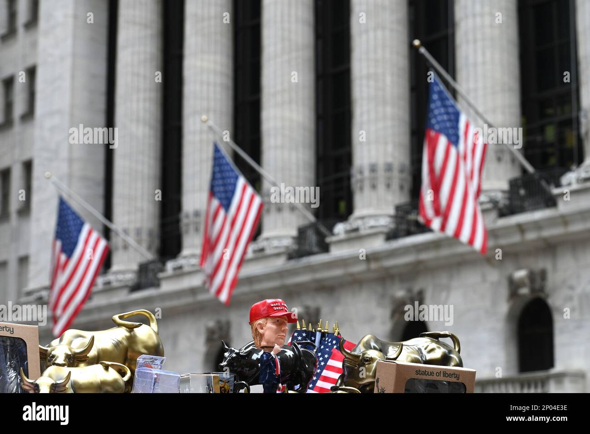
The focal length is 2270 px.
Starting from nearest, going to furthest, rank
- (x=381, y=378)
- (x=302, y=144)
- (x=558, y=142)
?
(x=381, y=378) → (x=558, y=142) → (x=302, y=144)

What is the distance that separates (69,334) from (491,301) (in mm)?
45656

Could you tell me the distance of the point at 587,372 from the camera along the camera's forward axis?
173 ft

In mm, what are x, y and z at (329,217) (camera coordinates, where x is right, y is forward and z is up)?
(1110, 73437, -29)

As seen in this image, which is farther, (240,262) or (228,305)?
(228,305)

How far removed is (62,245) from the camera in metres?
71.1

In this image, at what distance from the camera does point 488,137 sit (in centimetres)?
6119

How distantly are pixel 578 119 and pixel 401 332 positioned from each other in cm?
825

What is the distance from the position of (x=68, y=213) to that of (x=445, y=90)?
22.3m

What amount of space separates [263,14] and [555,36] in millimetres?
15925

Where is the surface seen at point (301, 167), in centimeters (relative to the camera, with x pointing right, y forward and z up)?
(20, 7262, 160)

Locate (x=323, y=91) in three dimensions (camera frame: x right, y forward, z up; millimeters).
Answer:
(976, 76750, 4257)

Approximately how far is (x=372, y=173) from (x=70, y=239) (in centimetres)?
1021

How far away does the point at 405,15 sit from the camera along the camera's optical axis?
70.1 metres

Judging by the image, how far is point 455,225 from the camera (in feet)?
166

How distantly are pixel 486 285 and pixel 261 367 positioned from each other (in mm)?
45991

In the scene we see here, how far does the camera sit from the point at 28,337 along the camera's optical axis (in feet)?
36.5

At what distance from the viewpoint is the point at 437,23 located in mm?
70437

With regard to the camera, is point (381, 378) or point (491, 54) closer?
point (381, 378)

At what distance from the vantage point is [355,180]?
223 ft

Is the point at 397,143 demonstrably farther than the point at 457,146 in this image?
Yes

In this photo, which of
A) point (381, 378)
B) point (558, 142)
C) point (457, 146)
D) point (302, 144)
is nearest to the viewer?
point (381, 378)

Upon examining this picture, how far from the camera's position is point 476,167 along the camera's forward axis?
51.6m
